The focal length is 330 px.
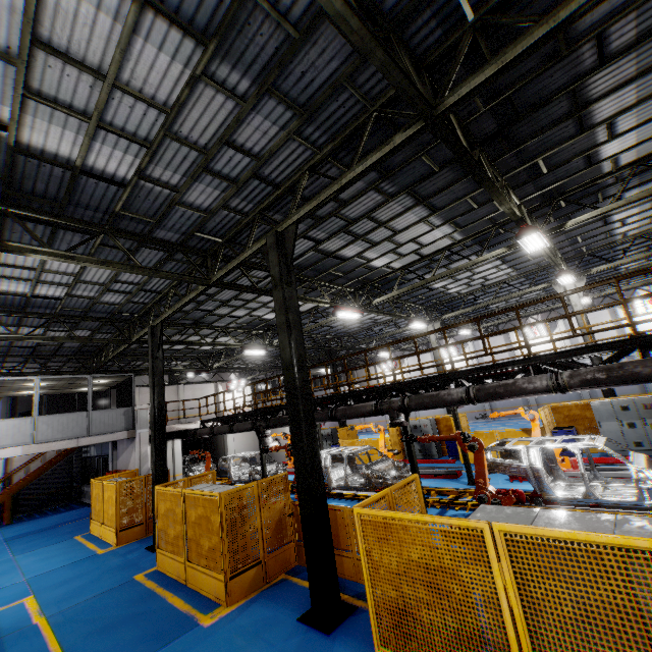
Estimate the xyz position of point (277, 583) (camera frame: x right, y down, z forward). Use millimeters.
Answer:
(-1131, 6010, 7617)

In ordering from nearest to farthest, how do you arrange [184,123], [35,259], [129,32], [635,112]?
[129,32] < [184,123] < [635,112] < [35,259]

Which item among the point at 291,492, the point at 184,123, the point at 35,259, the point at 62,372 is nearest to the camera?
the point at 184,123

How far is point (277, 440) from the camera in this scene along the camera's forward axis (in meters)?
15.0

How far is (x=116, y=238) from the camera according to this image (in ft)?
28.1

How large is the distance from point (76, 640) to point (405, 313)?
2043 cm

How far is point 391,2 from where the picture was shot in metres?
4.68

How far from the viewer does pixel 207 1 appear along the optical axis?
14.2ft

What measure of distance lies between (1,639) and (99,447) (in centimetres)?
1623

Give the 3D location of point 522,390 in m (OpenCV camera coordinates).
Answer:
(4.69, 1.55, 7.79)

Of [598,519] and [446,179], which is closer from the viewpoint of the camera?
[598,519]

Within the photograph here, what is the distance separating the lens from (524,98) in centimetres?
666

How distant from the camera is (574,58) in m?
5.97

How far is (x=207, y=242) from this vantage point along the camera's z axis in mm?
10039

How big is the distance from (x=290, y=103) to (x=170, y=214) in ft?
14.4

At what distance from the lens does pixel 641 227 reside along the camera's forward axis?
14289 millimetres

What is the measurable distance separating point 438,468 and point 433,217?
11084 mm

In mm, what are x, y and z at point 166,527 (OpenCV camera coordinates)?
(-4562, 5757, 9328)

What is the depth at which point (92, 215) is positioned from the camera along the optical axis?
803 cm

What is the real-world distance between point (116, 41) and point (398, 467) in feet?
47.0

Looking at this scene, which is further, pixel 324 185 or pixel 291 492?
pixel 291 492

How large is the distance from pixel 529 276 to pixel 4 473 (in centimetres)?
3523

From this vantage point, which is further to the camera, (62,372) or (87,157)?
(62,372)
